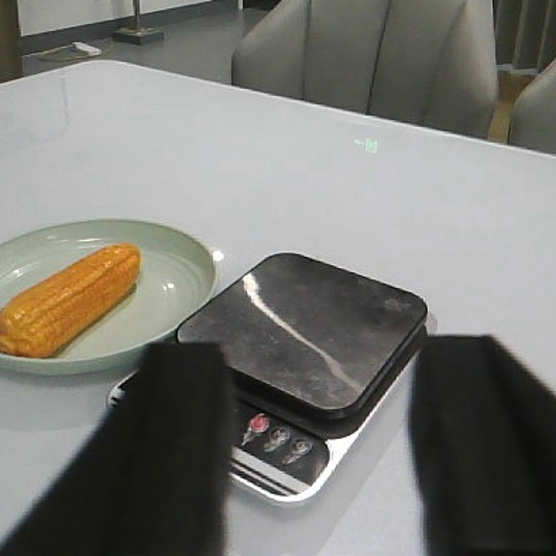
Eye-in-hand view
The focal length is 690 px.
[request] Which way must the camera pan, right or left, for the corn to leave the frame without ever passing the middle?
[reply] right
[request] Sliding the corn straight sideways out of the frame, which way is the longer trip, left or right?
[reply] right
